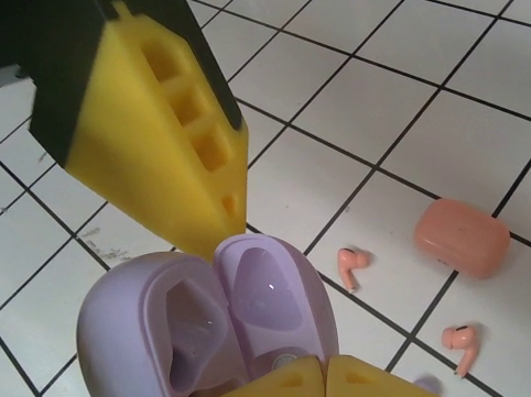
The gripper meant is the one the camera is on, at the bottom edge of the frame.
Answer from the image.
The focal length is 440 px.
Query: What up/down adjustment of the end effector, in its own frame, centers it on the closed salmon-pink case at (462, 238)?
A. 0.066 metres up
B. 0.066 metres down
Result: B. 0.066 metres down
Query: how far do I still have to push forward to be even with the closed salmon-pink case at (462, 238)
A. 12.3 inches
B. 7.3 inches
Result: B. 7.3 inches
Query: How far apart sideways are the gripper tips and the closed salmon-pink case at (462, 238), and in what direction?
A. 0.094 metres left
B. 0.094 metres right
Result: B. 0.094 metres right
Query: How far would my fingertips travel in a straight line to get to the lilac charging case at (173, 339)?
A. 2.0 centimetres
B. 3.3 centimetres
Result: B. 3.3 centimetres
